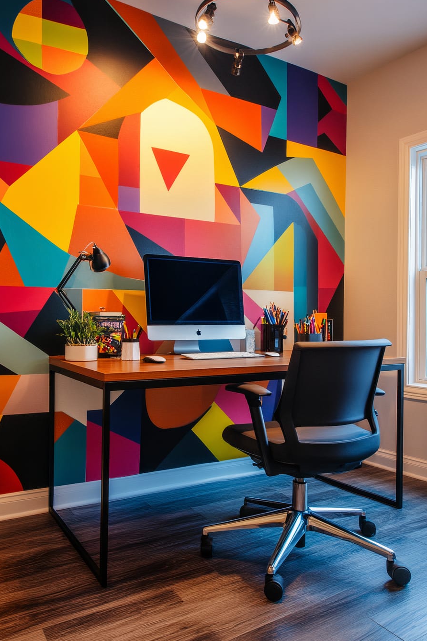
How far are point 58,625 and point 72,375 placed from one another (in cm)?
88

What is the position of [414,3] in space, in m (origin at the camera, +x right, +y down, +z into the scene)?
(1.07, -1.69, 2.52)

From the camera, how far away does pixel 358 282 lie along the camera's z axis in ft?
11.1

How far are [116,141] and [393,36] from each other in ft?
5.85

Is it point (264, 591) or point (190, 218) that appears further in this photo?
point (190, 218)

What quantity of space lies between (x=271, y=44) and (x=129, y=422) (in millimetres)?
2464

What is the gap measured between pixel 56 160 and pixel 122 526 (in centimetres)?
177

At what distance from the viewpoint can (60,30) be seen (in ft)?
7.82

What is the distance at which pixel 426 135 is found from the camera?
2882 millimetres

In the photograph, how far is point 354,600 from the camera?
1622 mm

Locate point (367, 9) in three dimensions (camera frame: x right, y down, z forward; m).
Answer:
(0.85, -1.71, 2.59)

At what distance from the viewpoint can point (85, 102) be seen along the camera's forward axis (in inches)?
96.6

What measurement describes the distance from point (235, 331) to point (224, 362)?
0.51m

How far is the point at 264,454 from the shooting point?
1.73 m

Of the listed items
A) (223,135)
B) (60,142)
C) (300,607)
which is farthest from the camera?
(223,135)

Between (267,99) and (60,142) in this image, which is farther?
(267,99)

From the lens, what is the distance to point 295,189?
10.6 feet

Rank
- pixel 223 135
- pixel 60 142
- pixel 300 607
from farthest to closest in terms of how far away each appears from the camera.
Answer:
pixel 223 135 → pixel 60 142 → pixel 300 607

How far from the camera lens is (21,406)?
2.31 meters

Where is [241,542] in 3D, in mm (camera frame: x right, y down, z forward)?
(122, 943, 2040)

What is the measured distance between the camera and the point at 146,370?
1.75 m

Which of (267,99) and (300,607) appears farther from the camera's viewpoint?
(267,99)

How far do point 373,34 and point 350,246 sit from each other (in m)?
1.33
